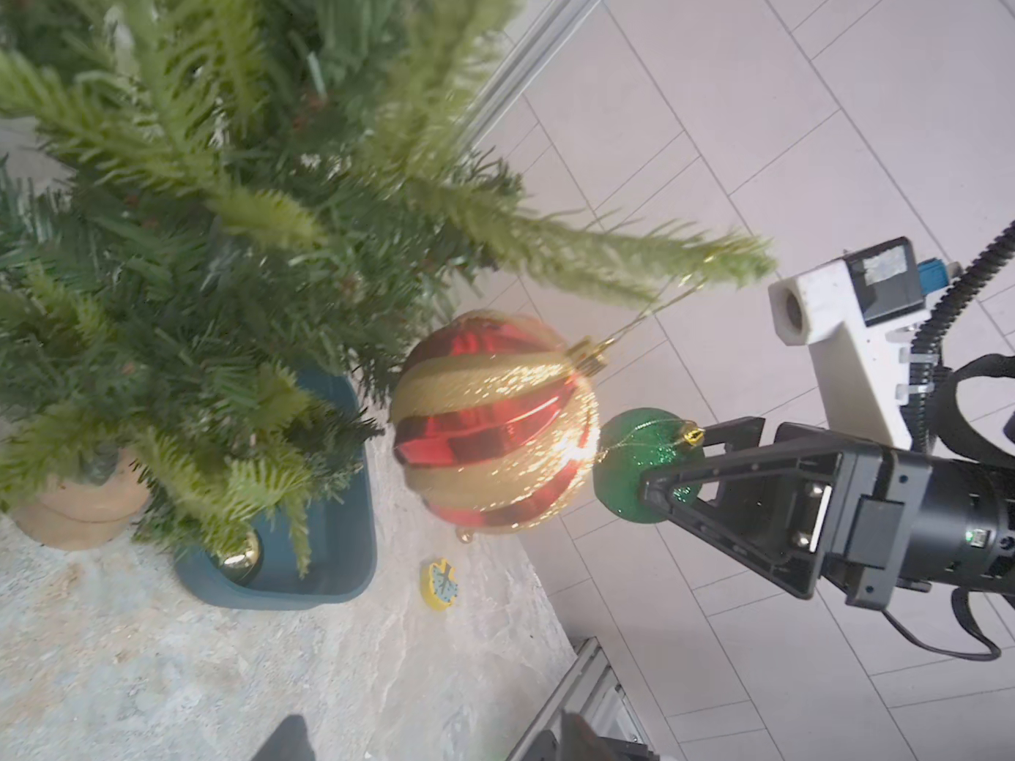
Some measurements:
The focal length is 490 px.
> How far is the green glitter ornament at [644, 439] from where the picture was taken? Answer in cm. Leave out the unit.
25.5
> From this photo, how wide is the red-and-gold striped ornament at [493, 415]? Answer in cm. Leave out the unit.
7.1
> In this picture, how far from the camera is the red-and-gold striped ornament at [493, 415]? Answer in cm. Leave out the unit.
15.2
